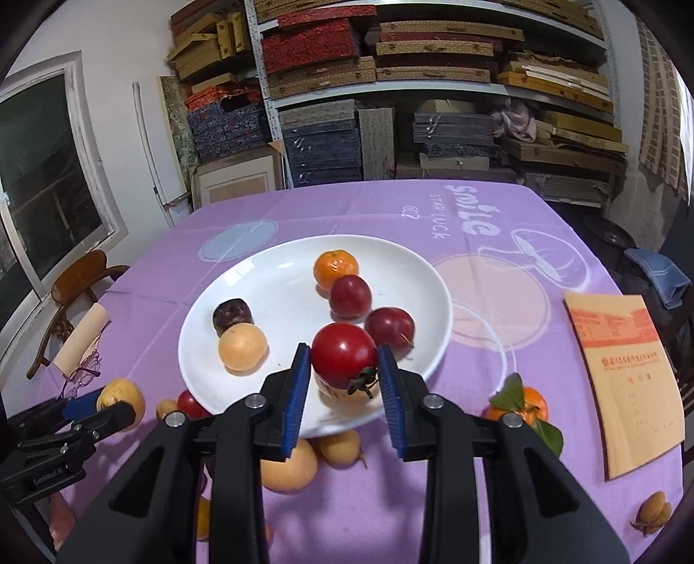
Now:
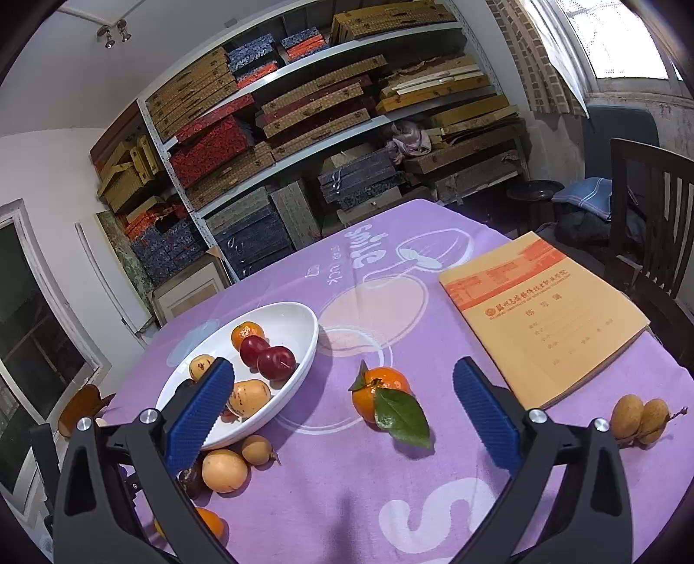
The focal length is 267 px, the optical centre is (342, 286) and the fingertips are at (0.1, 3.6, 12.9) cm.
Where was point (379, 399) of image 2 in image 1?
[537, 432]
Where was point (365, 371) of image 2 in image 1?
[521, 389]
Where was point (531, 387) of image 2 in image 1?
[619, 455]
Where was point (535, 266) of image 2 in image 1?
[639, 334]
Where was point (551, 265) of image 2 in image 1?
[649, 341]
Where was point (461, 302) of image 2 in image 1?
[584, 337]
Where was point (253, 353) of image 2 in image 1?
[353, 300]
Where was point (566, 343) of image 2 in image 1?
[646, 426]
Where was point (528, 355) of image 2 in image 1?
[623, 422]
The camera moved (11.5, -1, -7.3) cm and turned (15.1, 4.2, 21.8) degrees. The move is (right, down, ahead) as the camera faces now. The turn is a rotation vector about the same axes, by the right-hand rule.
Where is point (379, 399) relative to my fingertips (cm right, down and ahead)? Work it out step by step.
Match in image 1: (537, 432)
Lens distortion: too large to triangulate
Depth by eye ~ 17.0 cm
Right of the camera ~ 2.5 cm
Down from the camera ~ 7.7 cm
From the fingertips = (right, down, depth) - fingertips = (2.5, 7.7, 17.0) - (0.1, 3.6, 12.9) = (2.4, 4.1, 4.1) cm
Would the fingertips close on that exact spot? no
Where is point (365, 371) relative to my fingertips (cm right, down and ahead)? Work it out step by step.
Match in image 1: (521, 389)
Lens distortion: too large to triangulate
Depth by eye ~ 20.7 cm
Right of the camera ~ 1.9 cm
Down from the camera ~ 6.8 cm
From the fingertips = (right, down, depth) - fingertips = (1.9, 6.8, 20.7) - (0.1, 3.6, 12.9) = (1.8, 3.2, 7.8) cm
Would the fingertips close on that exact spot? no
